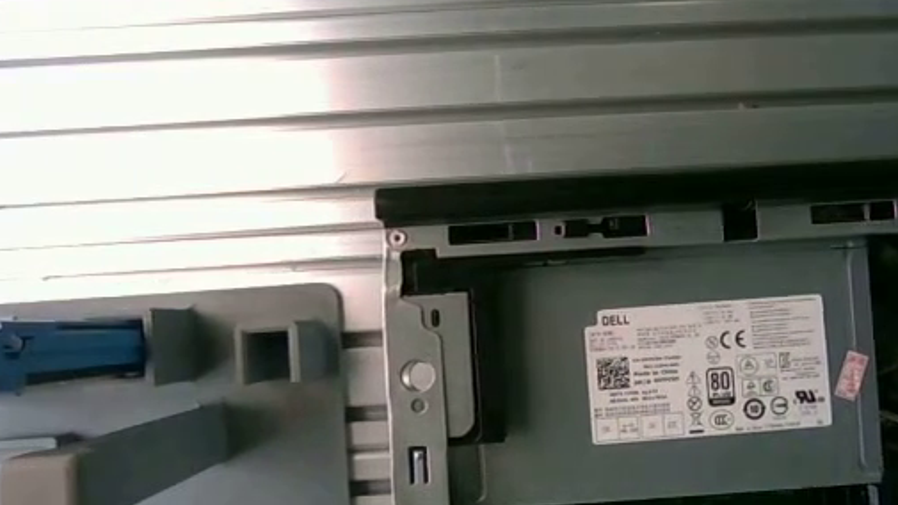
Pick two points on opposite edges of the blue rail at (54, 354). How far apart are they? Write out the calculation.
True size ≈ 2.3 cm
Opposite edges: (53, 322), (55, 380)
Size in pixels = √((55 - 53)² + (380 - 322)²) = 58 px
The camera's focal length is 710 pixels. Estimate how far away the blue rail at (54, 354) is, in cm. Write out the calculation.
Depth = focal length × true size / size in pixels = 710 × 2.3 / 58 = 28.2 cm
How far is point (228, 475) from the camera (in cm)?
36.5
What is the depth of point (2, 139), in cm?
37.4
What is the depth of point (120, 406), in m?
0.364
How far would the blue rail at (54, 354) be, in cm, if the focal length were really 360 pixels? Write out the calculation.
Depth = focal length × true size / size in pixels = 360 × 2.3 / 58 = 14.3 cm
